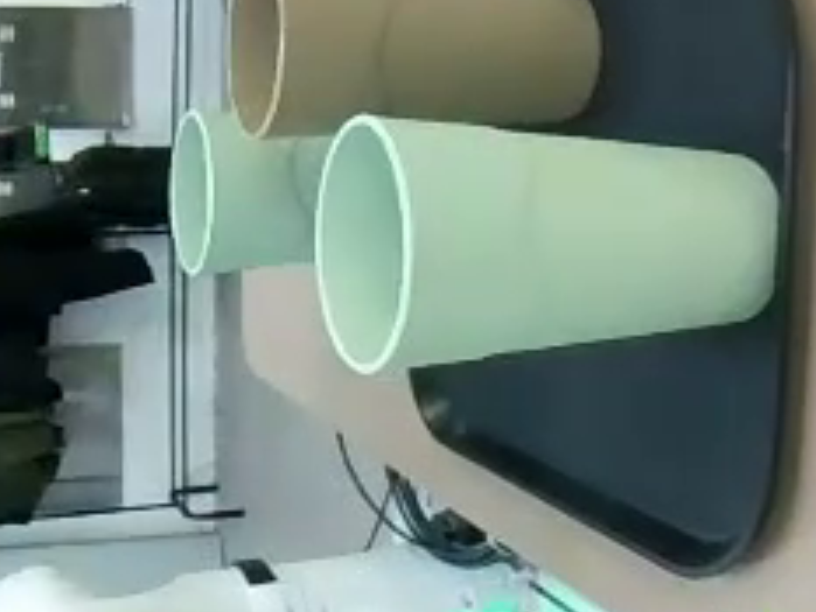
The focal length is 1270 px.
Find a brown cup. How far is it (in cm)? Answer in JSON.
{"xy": [341, 36], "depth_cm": 51.4}
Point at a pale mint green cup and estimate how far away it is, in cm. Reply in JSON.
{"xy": [467, 239], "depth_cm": 39.6}
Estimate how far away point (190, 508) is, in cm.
451.2
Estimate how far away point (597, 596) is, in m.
0.587
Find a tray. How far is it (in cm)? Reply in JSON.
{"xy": [653, 438], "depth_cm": 53.9}
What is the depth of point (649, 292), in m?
0.433
